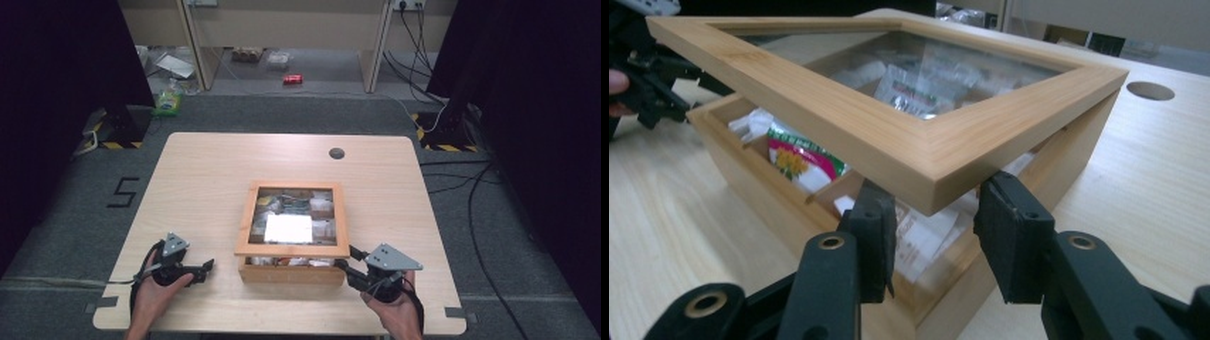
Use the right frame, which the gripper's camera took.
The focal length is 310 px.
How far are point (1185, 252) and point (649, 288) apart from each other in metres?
0.358

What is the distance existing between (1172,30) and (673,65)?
64.73 inches

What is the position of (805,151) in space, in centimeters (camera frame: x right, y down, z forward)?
(-6.5, -1.2, 19.3)

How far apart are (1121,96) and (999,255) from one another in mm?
376

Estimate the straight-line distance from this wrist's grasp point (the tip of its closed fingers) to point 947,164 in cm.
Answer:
3.8

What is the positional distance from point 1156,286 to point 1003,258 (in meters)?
0.178

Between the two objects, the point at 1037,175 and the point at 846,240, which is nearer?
the point at 846,240

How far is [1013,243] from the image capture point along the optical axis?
0.073 m

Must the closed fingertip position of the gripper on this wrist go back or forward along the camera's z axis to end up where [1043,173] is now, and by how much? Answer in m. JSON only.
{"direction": "forward", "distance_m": 0.050}

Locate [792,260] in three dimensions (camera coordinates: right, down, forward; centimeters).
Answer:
(-8.1, 6.3, 21.3)

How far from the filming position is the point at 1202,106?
33.8 centimetres

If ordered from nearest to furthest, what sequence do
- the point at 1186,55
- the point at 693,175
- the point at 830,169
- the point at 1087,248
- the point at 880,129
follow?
the point at 1087,248
the point at 880,129
the point at 830,169
the point at 693,175
the point at 1186,55

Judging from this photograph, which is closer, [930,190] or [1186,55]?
[930,190]

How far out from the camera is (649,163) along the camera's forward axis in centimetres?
29.8

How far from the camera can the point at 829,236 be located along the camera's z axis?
0.229 feet

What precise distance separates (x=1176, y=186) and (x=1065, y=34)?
204.9cm

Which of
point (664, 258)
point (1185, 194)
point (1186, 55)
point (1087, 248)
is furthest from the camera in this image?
point (1186, 55)

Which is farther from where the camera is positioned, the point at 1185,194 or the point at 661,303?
the point at 1185,194

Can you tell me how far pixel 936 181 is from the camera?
2.77 inches

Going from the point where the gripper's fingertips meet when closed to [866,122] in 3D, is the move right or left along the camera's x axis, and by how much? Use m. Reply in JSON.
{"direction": "left", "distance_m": 0.021}

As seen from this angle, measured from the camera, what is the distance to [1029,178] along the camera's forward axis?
0.529ft

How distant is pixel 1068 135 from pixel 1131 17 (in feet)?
4.958

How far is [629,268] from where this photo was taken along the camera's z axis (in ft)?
0.699

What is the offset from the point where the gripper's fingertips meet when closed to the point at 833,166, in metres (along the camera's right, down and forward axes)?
(-0.054, -0.009, 0.073)

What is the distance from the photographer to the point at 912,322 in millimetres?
105

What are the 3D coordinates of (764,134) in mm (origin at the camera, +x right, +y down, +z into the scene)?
(-94, -23, 200)

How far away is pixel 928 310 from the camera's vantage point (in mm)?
107
